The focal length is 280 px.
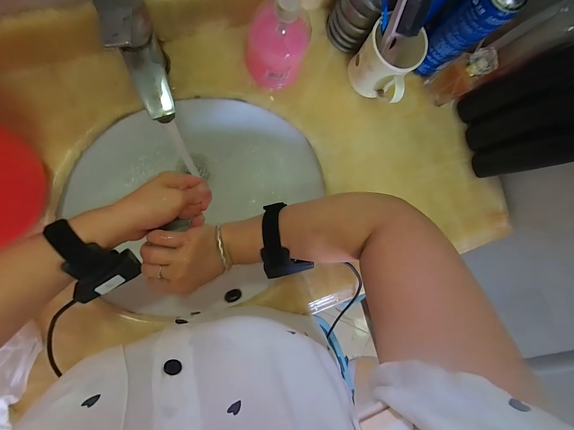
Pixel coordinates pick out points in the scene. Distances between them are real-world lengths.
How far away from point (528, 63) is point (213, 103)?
1.587 feet

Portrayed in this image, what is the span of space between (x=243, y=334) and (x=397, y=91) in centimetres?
38.0

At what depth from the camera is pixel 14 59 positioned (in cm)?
36.3

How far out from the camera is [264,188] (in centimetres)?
54.9

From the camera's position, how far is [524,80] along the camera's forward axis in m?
0.405

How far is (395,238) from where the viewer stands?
10.54 inches

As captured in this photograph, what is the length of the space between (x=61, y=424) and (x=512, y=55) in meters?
0.640

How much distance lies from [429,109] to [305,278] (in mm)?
356

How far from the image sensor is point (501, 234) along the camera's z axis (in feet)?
1.701

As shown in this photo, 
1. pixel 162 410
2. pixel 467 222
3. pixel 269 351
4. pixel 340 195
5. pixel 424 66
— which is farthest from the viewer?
pixel 467 222

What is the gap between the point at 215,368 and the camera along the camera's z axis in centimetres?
20.6

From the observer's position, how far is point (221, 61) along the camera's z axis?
0.429 m

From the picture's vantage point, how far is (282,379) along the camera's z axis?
0.194 meters

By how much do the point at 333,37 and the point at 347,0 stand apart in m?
0.062

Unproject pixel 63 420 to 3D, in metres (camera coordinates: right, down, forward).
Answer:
(-0.133, 0.123, 0.167)

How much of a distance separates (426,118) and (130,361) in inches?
20.67

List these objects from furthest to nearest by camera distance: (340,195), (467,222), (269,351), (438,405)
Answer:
(467,222) → (340,195) → (269,351) → (438,405)

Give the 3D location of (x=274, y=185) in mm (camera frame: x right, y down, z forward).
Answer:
(-25, -57, 549)

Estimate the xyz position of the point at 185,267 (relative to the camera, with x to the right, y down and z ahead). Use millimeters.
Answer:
(-113, 58, 310)

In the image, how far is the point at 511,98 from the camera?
0.425 meters

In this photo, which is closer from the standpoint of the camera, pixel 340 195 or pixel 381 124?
pixel 340 195

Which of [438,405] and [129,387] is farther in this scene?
[129,387]

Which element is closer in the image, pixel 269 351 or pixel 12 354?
pixel 269 351
